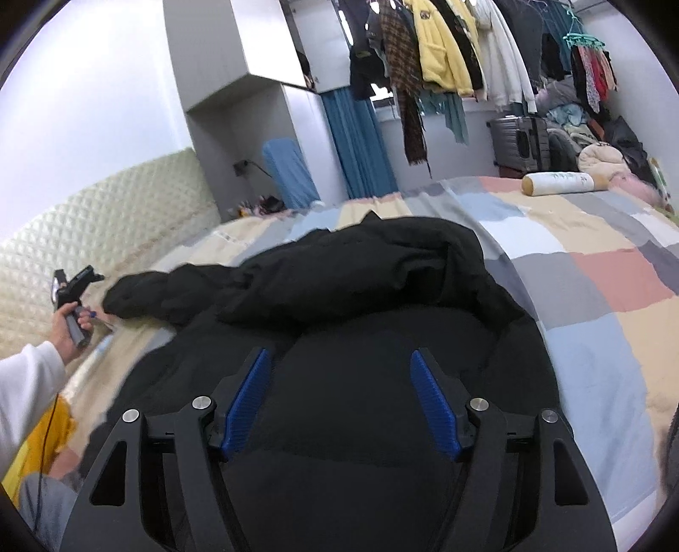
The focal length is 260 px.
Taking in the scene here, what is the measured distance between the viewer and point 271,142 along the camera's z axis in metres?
1.080

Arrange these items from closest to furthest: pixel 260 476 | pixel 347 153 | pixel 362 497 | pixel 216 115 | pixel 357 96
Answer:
pixel 362 497 < pixel 260 476 < pixel 216 115 < pixel 357 96 < pixel 347 153

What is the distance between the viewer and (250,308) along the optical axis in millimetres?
330

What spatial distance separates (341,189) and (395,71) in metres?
1.193

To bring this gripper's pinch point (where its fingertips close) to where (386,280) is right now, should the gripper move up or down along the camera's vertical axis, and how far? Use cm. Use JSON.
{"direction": "up", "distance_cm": 3.9}

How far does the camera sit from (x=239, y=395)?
0.263 ft

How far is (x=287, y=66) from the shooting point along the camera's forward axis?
3.836 ft

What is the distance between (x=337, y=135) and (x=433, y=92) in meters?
0.885

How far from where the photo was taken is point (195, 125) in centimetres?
108.2

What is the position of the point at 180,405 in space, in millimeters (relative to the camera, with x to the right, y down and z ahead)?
(-177, 138, 233)

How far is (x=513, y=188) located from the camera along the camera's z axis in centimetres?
67.6

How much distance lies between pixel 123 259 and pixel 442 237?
3.360 ft

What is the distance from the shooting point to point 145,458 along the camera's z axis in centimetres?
4.9

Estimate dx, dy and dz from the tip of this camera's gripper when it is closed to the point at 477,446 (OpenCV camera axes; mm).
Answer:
(37, 8, -75)

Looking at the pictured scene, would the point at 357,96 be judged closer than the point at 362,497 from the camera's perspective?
No

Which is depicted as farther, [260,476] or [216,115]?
[216,115]

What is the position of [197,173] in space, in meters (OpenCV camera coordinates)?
(-0.704, -0.553, 1.096)

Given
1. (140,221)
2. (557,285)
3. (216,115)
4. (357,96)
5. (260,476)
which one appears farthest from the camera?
(357,96)

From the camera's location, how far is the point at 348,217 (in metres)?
0.786

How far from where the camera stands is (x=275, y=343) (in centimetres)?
31.2

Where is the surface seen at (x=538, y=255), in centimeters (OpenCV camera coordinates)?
(35.1, -4.8, 35.5)

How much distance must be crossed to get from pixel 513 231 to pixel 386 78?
58.96 inches

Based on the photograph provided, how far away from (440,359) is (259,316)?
227 millimetres

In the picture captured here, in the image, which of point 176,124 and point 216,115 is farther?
point 216,115

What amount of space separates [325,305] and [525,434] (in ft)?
0.834

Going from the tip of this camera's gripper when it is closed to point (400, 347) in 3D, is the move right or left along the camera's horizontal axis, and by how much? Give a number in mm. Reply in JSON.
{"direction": "right", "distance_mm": 62}

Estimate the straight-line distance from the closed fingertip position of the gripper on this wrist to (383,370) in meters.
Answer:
0.118
